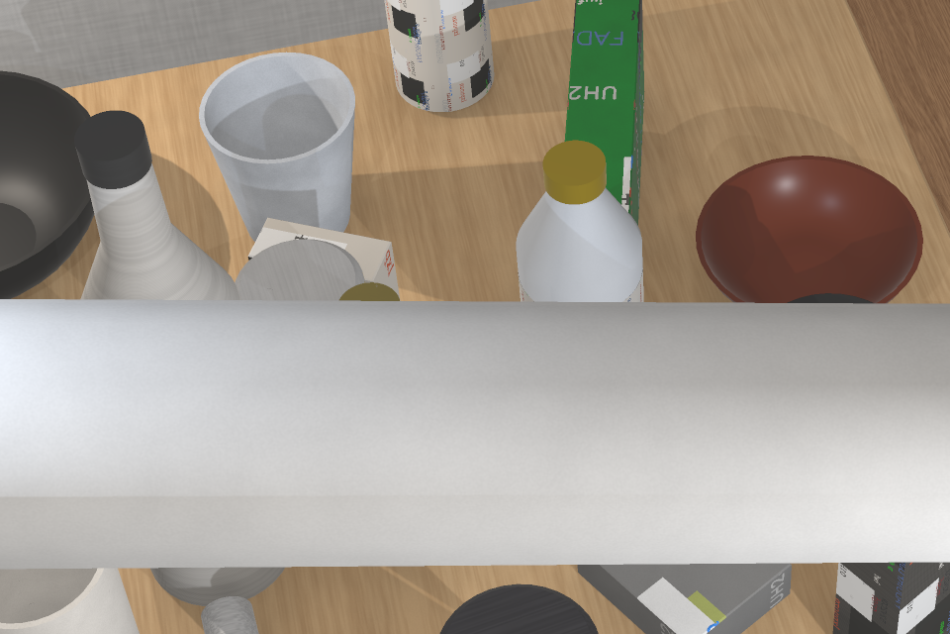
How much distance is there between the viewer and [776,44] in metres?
1.42

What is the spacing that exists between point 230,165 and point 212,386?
2.459ft

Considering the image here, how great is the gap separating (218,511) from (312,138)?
0.82 meters

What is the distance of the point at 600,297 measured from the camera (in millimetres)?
1141

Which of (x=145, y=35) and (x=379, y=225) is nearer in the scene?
(x=379, y=225)

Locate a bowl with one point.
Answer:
(808,233)

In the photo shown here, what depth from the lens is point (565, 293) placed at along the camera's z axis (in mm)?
1138

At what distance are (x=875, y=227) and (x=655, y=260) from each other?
123 mm

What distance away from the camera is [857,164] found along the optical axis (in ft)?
4.29

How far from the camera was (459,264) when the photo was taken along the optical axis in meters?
1.32

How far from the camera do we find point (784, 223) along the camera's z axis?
132.0cm

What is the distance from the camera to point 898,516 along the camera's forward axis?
562 mm

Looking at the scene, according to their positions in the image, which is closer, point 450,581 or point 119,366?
point 119,366

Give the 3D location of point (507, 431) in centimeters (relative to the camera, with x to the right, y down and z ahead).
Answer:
(0.7, 2.7, 54.4)

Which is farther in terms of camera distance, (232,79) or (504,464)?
(232,79)

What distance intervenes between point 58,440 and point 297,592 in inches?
26.22

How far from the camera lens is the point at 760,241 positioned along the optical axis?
131.4 centimetres

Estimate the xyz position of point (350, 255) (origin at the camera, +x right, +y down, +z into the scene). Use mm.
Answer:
(-62, -31, 1176)
